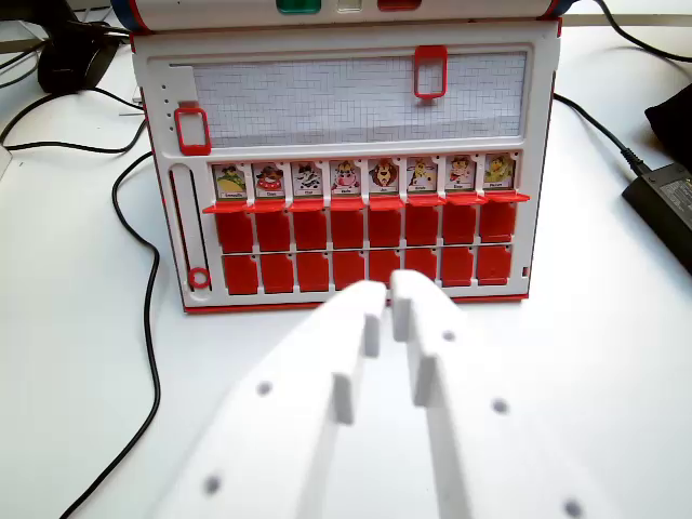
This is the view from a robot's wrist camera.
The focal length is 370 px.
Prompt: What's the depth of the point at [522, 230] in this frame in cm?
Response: 31.5

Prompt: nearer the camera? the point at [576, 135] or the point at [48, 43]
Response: point at [576, 135]

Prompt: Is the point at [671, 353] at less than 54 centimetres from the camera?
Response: yes

